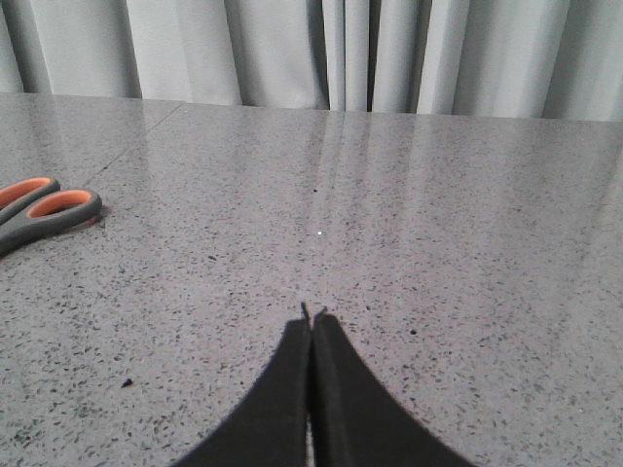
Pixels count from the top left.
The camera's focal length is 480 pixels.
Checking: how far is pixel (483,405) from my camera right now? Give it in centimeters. 19.5
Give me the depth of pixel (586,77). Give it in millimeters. 591
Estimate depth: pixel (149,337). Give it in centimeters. 22.4
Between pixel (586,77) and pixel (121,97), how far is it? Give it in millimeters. 581
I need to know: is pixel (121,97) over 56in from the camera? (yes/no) No.
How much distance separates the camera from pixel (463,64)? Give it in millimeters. 608
